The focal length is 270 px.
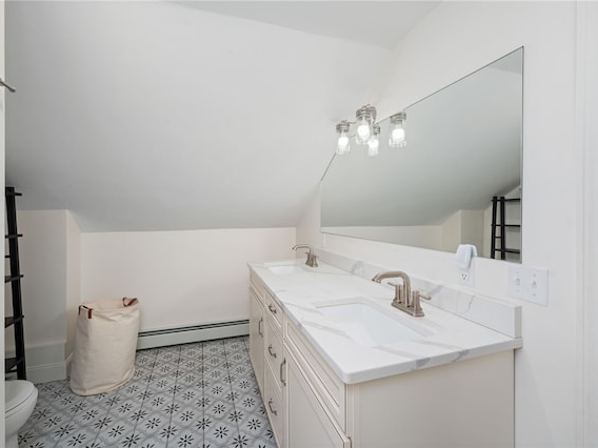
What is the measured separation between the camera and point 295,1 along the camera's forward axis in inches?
49.7

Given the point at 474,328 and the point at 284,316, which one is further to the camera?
the point at 284,316

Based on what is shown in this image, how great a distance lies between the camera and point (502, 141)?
3.49ft

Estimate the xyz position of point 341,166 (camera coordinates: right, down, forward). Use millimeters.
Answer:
(320, -438, 2121)

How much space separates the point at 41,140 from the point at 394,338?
222 cm

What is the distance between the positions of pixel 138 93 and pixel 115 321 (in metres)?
1.60

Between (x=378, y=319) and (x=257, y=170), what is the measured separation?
55.1 inches

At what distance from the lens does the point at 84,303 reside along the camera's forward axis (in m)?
2.32

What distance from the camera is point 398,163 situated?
64.9 inches

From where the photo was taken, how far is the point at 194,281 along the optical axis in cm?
270

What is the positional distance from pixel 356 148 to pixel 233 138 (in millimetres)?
850

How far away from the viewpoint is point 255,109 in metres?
1.72

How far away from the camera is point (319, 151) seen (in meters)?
2.13

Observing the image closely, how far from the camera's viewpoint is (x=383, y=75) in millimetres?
1706

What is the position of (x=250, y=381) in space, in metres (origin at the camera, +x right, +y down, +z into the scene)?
(-0.38, 1.20, 2.08)

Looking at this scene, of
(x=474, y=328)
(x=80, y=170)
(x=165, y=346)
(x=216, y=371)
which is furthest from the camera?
(x=165, y=346)

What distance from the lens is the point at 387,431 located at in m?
0.78

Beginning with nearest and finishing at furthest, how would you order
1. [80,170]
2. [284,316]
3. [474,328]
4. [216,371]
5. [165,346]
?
[474,328], [284,316], [80,170], [216,371], [165,346]

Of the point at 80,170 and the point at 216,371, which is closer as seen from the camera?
the point at 80,170

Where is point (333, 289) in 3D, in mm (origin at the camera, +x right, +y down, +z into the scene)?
(186, 367, 1540)

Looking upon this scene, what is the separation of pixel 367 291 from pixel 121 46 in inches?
69.5

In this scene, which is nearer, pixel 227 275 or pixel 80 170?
pixel 80 170

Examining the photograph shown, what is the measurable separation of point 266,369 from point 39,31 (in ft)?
6.73
